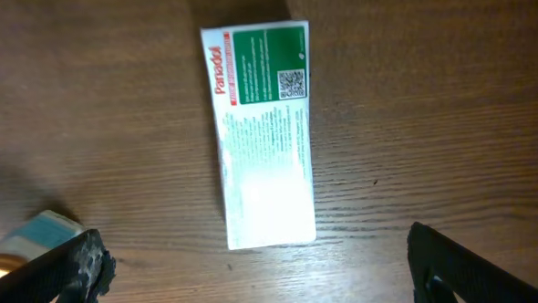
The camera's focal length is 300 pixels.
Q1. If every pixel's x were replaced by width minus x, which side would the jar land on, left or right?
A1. Right

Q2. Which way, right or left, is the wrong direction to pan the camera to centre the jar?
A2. Right

